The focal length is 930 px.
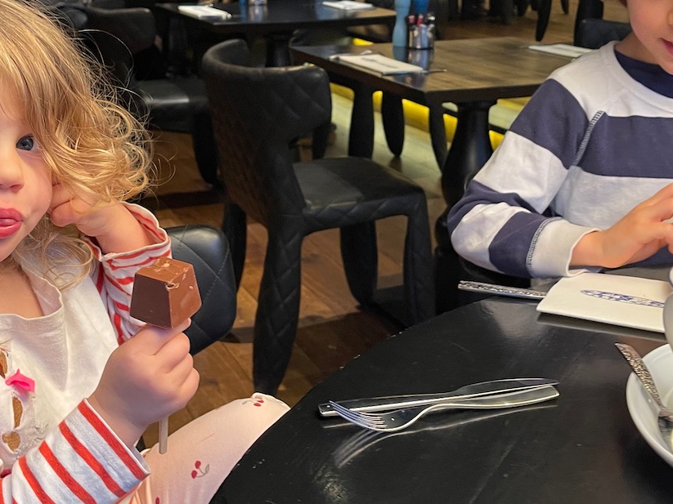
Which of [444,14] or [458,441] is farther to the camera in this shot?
[444,14]

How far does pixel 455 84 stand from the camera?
2736mm

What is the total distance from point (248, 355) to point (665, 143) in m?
1.78

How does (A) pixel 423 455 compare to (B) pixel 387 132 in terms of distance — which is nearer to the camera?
(A) pixel 423 455

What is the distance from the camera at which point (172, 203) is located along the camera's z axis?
4.53 metres

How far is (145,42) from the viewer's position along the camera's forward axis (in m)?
4.05

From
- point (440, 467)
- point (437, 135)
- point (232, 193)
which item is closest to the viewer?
point (440, 467)

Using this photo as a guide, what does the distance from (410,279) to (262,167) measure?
62 cm

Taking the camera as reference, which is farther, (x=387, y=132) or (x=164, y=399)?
(x=387, y=132)

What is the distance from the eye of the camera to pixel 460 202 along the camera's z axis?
142cm

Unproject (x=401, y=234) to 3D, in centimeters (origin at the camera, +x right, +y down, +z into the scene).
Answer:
(29, -8, 414)

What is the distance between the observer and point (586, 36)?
3.26m

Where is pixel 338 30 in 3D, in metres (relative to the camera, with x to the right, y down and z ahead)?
(0.01, -1.24, 5.13)

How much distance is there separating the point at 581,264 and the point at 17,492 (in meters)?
0.73

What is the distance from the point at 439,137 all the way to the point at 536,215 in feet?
12.2

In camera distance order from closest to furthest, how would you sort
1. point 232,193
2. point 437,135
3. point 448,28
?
point 232,193 → point 437,135 → point 448,28

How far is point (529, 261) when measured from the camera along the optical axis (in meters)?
1.24

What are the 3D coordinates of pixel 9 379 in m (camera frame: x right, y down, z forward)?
(-0.34, 0.13, 0.99)

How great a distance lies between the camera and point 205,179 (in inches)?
186

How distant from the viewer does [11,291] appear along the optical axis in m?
1.04

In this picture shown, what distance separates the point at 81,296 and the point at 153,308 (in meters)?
0.46

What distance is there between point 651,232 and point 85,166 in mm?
658

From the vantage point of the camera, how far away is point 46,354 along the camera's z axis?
1048 mm
